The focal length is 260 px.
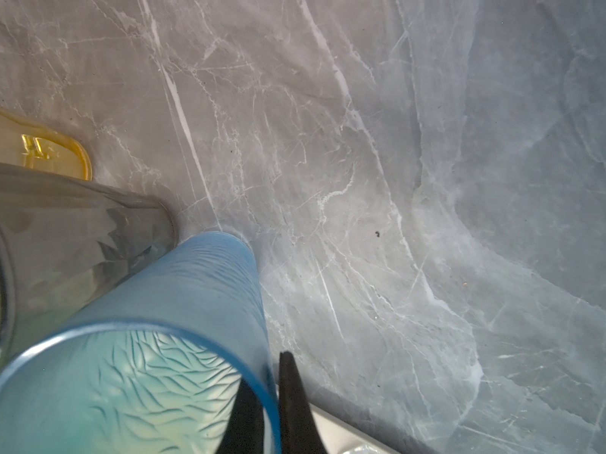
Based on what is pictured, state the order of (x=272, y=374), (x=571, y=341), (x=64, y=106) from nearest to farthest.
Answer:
(x=272, y=374) → (x=64, y=106) → (x=571, y=341)

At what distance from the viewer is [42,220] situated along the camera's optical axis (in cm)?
7.7

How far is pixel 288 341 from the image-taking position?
0.706 ft

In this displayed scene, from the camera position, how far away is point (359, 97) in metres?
0.20

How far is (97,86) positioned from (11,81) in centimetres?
7.6

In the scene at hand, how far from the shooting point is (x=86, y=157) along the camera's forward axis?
0.19 metres

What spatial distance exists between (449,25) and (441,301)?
199 millimetres

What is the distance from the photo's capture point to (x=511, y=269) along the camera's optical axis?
0.22m

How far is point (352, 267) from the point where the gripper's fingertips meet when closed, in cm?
12.9

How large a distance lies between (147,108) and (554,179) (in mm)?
322

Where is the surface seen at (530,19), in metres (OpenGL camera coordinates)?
(0.166, 0.144, -0.203)

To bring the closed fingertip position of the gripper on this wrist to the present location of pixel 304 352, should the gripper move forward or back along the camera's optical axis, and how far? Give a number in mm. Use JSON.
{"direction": "forward", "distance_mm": 121}

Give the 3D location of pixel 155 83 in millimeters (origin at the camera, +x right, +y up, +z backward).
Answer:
(-120, 109, -192)

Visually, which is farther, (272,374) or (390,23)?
(390,23)

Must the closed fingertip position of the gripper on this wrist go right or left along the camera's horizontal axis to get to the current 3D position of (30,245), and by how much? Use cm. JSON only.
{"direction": "left", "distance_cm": 7.3}

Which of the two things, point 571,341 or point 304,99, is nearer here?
point 304,99

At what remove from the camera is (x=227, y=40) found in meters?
0.19

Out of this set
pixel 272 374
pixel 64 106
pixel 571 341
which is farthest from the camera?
pixel 571 341

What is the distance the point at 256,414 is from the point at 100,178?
0.724 ft

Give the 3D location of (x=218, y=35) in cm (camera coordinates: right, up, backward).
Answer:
(-6.7, 14.2, -19.2)

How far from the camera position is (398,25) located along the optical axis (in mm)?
198

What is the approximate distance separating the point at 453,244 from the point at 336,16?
18.9cm

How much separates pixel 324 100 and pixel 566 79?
17.9 centimetres

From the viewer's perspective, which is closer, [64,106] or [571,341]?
[64,106]

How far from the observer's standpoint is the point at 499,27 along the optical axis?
0.665 ft

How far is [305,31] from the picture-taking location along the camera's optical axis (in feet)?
0.64

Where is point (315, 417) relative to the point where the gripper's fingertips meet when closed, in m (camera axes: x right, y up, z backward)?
(0.020, -0.097, -0.120)
